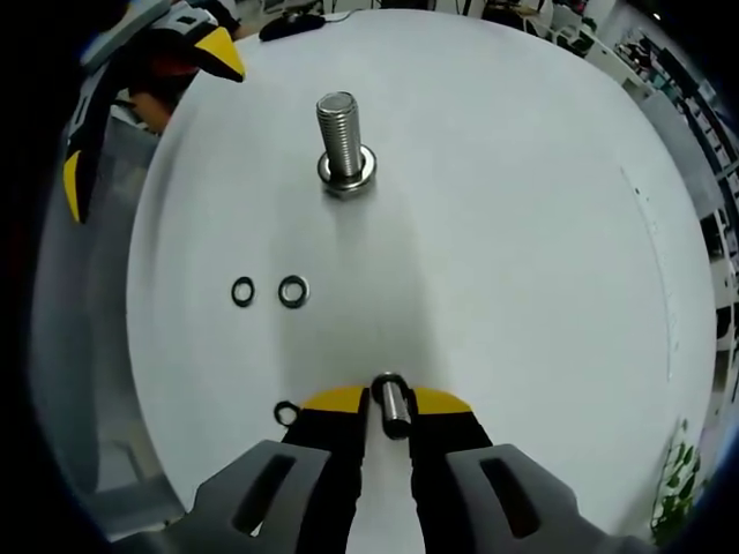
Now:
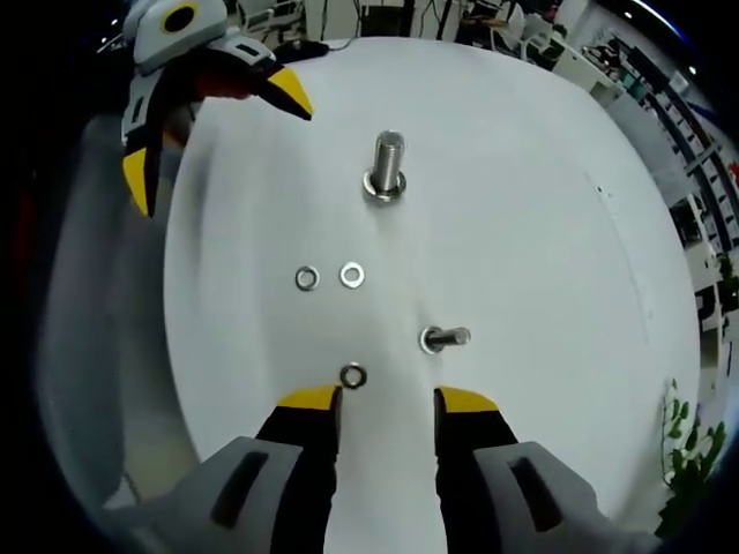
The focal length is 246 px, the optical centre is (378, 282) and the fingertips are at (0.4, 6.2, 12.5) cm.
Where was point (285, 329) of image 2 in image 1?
[220, 348]
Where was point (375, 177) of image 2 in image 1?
[331, 160]
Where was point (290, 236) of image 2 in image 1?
[233, 238]
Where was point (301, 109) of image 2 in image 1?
[233, 71]
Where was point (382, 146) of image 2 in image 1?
[324, 113]
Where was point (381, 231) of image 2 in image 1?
[341, 233]
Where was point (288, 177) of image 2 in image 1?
[243, 165]
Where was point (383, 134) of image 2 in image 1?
[326, 97]
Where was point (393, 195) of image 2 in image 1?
[358, 183]
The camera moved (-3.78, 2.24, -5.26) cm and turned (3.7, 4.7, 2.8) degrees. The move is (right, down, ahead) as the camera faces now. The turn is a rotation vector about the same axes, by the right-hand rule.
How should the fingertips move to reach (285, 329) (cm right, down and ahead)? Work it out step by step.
In image 1: (220, 348)
Lens distortion: too large to triangulate
Depth ~ 16.9 cm
Right of the camera ~ -6.8 cm
Down from the camera ~ 3.4 cm
From the fingertips = (right, down, depth) - fingertips = (-6.8, 3.4, 16.9) - (0.4, 6.2, 12.5) = (-7.2, -2.8, 4.4) cm
Between the fingers? no
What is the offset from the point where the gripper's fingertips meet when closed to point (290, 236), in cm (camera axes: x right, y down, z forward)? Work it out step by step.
In image 1: (233, 238)
Lens distortion: too large to triangulate
Depth ~ 18.8 cm
Right of the camera ~ -7.1 cm
Down from the camera ~ -3.8 cm
From the fingertips = (right, down, depth) - fingertips = (-7.1, -3.8, 18.8) - (0.4, 6.2, 12.5) = (-7.5, -10.0, 6.3) cm
Between the fingers? no
